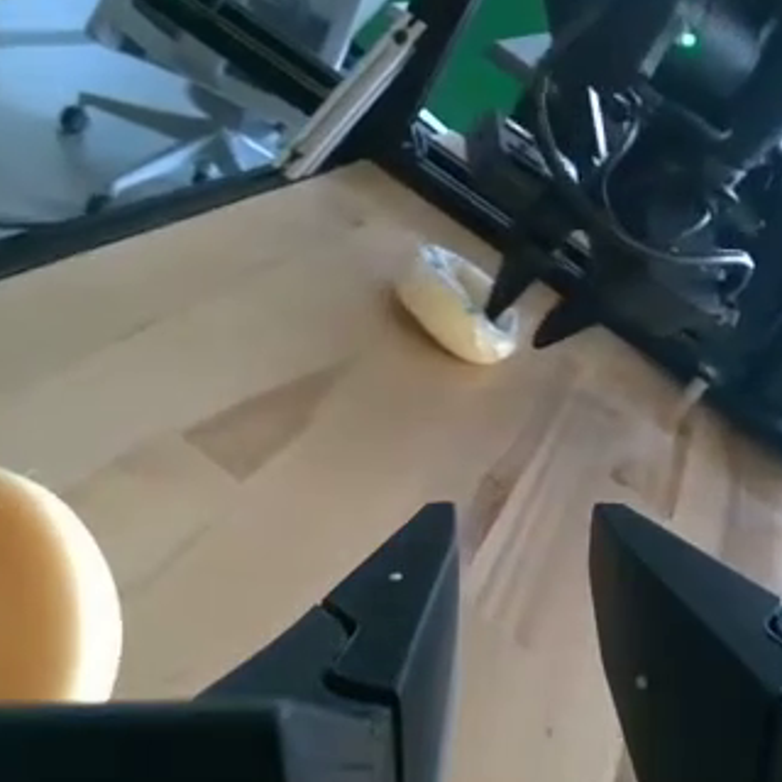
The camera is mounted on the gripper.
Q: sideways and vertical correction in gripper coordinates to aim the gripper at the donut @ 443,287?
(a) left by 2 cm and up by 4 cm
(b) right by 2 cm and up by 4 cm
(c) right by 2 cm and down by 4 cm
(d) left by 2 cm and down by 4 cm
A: (d) left by 2 cm and down by 4 cm
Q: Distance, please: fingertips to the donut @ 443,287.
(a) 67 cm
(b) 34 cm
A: (b) 34 cm
